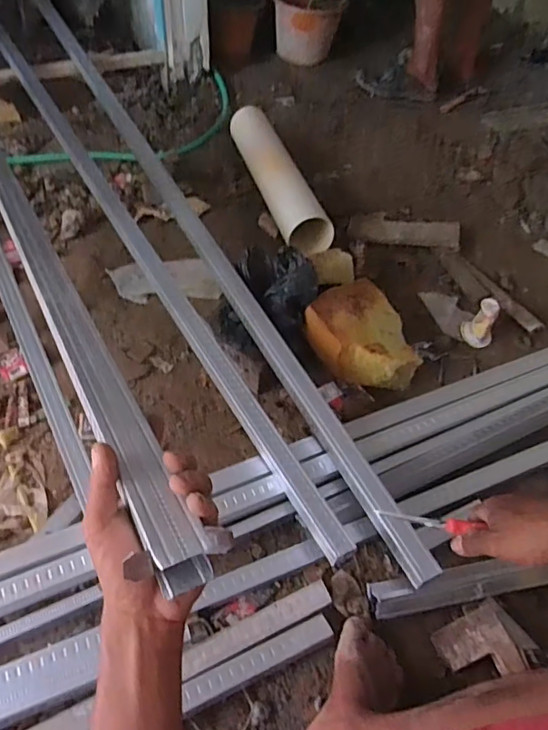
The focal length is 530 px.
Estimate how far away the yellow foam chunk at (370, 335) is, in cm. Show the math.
Edge pixels: (329, 288), (399, 391)
Actual size ≈ 25.7 cm
Size in pixels = sqrt((399 - 329)^2 + (391 - 288)^2) = 125 px
Depth = focal length * actual size / size in pixels = 530 * 25.7 / 125 = 109.0 cm
